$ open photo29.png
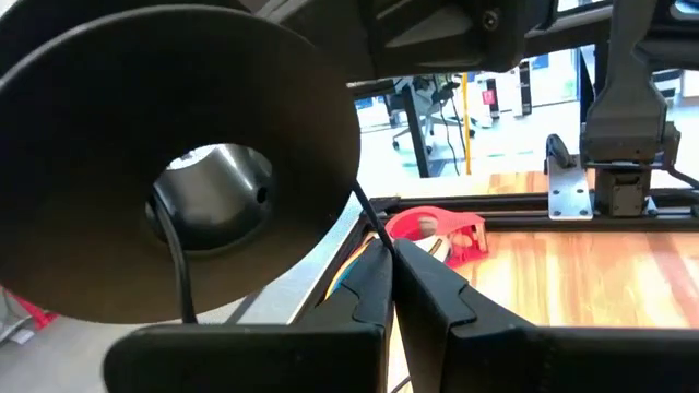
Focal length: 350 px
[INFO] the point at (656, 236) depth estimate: 389mm
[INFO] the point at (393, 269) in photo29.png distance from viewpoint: 88mm
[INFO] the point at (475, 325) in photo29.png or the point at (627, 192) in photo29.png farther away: The point at (627, 192) in photo29.png
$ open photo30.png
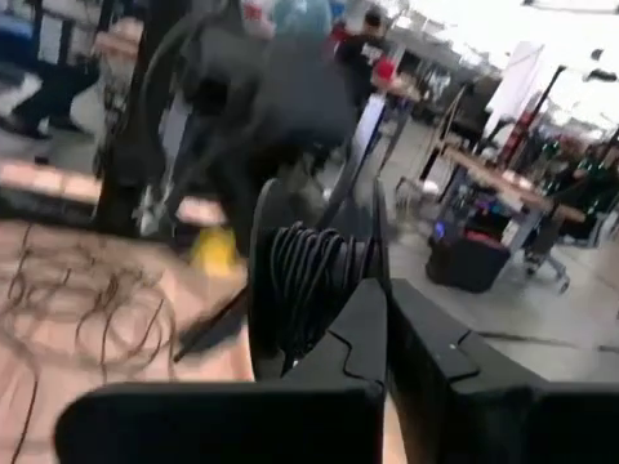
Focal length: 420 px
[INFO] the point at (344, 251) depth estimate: 123mm
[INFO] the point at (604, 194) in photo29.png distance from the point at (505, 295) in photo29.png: 184mm
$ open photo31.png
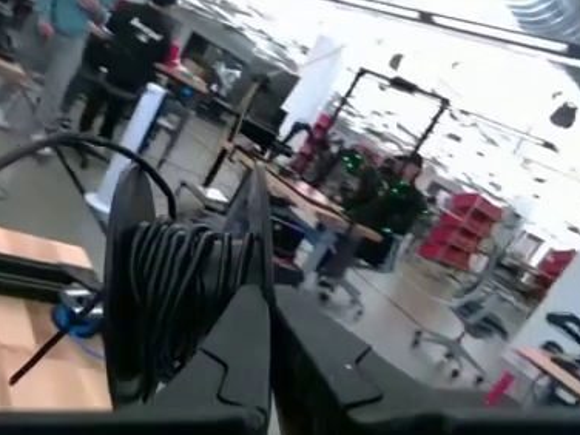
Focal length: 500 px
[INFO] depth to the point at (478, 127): 5256mm
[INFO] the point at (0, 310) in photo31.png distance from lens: 558mm
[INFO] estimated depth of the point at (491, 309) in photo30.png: 2849mm
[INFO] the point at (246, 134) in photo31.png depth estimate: 3958mm
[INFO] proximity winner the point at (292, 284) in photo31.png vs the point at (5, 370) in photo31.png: The point at (5, 370) in photo31.png
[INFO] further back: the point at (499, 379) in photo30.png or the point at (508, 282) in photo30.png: The point at (508, 282) in photo30.png
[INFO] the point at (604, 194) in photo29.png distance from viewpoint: 427mm
